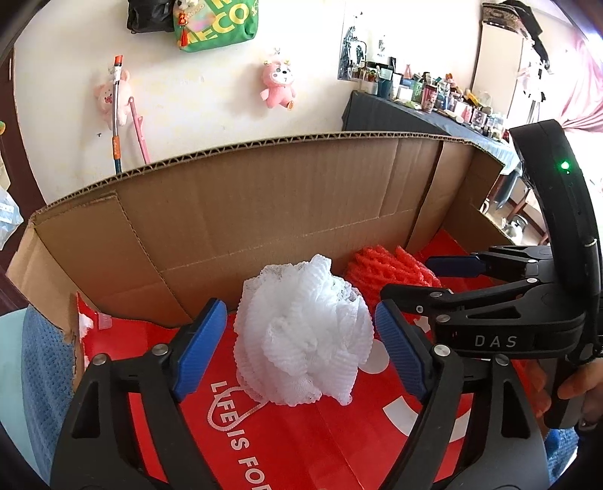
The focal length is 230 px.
how much further back is the pink plush toy @ [277, 85] compared to the cardboard box @ [263, 210]
I need it in cm. Roughly is fine.
71
Report the depth value at the surface at [289, 326]. I need it in cm. Roughly is fine.
12
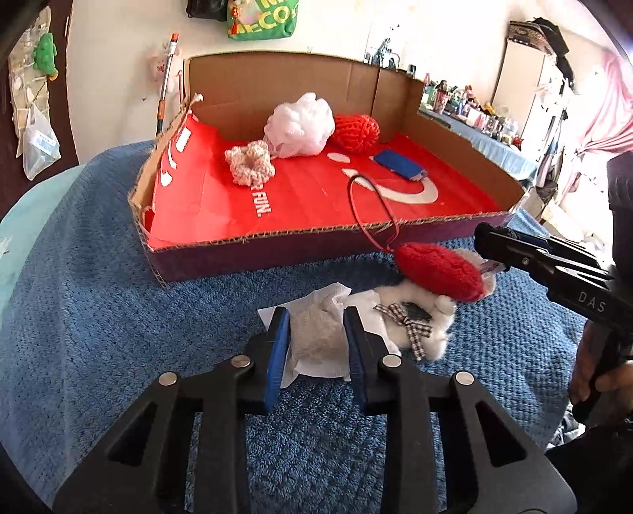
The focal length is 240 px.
how much further back is the red pouch @ [439, 271] compared to the white packet @ [319, 338]
I need it in cm. Roughly is fine.
3
Report the depth value at the cardboard tray @ [317, 245]. I need it in cm. Roughly is fine.
15
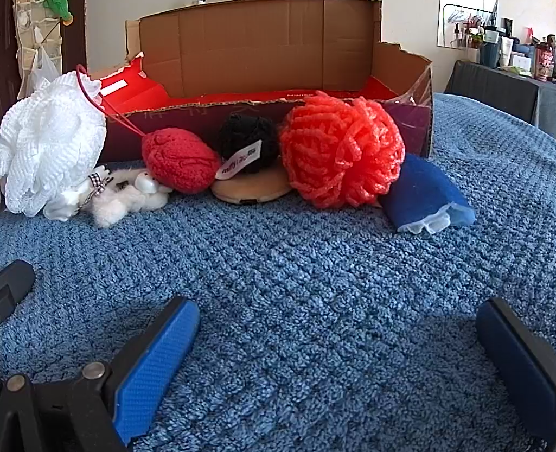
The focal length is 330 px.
how much further back is the open box @ [262, 46] compared to the blue cloth @ [425, 196]
I need it in cm. Roughly is fine.
27
Report the depth value at the blue blanket @ [338, 275]. I need it in cm. Roughly is fine.
12
